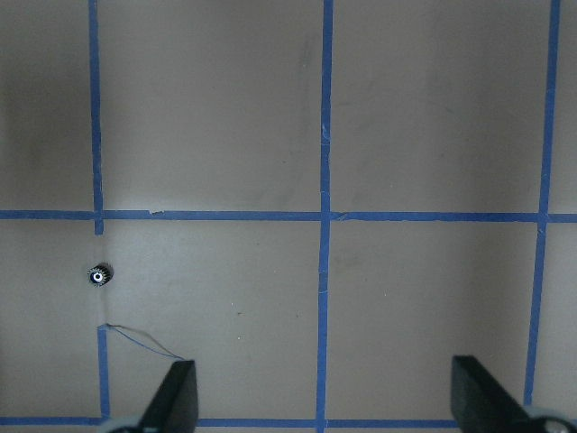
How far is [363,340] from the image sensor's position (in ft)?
1.544

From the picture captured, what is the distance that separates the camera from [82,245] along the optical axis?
1.497ft

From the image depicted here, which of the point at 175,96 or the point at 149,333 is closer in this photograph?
the point at 175,96

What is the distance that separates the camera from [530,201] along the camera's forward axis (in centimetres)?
45.4

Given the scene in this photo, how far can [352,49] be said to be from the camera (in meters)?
0.435

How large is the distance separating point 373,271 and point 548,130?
241 mm

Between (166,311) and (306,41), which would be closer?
(306,41)

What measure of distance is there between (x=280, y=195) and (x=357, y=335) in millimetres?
180

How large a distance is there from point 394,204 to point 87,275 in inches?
13.58

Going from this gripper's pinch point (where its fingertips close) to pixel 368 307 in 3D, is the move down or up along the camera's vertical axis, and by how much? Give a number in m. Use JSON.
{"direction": "down", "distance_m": 0.045}

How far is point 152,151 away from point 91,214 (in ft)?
0.317

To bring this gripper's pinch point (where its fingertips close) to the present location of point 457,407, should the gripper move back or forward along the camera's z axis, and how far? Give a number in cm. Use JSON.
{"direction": "back", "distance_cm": 1.9}

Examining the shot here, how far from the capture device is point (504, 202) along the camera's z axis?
45.4cm

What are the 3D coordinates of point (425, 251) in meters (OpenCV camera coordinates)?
(0.145, 0.041, 0.460)

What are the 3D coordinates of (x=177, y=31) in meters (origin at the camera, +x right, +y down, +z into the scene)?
(-0.121, -0.189, 0.432)

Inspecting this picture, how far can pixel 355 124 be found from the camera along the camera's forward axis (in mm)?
444

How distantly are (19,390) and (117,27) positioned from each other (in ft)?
1.375

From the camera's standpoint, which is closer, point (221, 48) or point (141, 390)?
point (221, 48)

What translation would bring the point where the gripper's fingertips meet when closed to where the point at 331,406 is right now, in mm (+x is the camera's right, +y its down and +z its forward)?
(32, 161, 319)

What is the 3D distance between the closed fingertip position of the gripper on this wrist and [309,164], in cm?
31.0

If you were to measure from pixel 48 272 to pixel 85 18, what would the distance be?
0.902ft

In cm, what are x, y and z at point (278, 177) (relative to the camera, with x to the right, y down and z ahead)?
(-1.7, -3.9, 45.0)

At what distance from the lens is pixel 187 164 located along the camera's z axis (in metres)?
0.447

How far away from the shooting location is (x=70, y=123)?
0.442 m

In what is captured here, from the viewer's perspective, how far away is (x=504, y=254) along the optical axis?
1.512 ft
